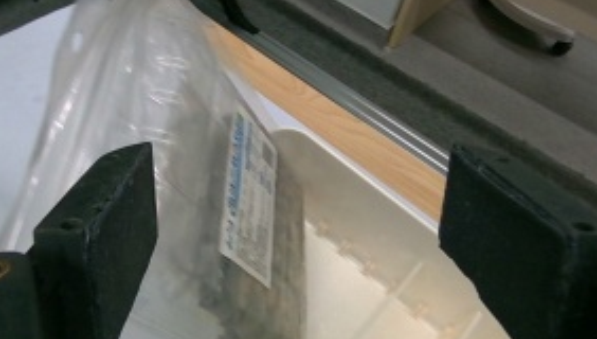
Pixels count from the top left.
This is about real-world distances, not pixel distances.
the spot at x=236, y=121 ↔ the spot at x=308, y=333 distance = 18.3 cm
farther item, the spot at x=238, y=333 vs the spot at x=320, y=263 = The spot at x=320, y=263
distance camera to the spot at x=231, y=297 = 23.2 cm
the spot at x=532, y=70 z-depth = 160.8 cm
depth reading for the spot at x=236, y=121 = 26.6 cm
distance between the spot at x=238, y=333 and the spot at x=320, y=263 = 15.6 cm
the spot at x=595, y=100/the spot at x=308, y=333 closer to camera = The spot at x=308, y=333
